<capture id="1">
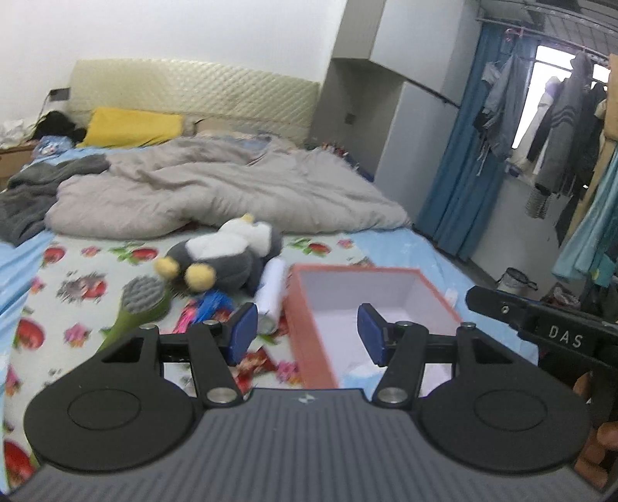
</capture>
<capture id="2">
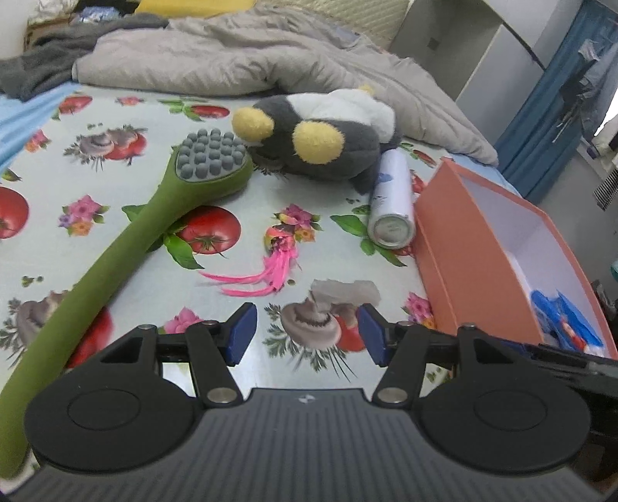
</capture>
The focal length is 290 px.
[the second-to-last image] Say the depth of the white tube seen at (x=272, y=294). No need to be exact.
56 centimetres.
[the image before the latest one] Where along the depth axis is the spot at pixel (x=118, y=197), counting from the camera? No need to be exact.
71 centimetres.
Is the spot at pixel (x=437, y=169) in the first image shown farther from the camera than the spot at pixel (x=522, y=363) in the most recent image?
Yes.
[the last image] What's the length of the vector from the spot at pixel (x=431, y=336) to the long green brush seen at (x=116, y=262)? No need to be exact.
23 centimetres.
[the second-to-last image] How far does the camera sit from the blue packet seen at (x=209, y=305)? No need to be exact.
47 centimetres.
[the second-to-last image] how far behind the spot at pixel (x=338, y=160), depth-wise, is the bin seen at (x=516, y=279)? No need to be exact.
28 centimetres.
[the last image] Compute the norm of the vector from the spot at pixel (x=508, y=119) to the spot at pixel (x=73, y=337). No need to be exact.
272 centimetres.
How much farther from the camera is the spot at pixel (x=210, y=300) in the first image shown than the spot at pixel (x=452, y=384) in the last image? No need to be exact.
42 centimetres.
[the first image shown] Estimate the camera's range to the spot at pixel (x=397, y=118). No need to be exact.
191 centimetres.
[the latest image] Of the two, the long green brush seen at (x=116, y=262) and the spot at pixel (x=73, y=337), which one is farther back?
The long green brush seen at (x=116, y=262).
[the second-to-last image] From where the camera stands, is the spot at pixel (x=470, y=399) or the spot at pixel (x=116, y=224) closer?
The spot at pixel (x=470, y=399).
